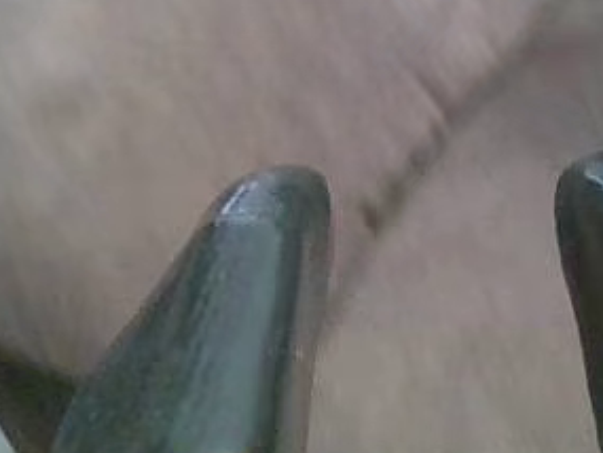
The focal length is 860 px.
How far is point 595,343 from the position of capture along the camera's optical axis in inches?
3.57

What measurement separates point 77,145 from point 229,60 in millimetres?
85

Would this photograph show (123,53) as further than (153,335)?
Yes

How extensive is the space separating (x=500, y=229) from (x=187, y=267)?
40.3cm

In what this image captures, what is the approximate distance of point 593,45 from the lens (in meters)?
0.595

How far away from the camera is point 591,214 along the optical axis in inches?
3.48

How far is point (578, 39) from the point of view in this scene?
0.602m

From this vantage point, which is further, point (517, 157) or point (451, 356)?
point (517, 157)

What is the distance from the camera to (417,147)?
1.579 feet

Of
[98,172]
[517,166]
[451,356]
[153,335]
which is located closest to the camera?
[153,335]

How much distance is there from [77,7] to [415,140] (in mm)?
194

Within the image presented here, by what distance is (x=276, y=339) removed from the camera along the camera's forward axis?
0.067 metres

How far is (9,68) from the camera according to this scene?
1.218ft

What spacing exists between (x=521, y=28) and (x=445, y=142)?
14.1cm

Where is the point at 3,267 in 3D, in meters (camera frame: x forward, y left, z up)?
(0.363, 0.120, -0.015)

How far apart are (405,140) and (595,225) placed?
386mm

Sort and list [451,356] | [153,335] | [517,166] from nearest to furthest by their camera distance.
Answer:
[153,335]
[451,356]
[517,166]

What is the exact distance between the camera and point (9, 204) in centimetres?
35.7

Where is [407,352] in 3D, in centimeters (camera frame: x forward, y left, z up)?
(42.2, -5.2, -6.0)

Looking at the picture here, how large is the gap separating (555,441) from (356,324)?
10.8cm

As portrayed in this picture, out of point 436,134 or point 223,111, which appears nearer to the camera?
point 223,111

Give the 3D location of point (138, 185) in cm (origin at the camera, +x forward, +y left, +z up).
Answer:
(36.4, 6.7, 1.8)

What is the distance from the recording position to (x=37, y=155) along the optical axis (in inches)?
14.15
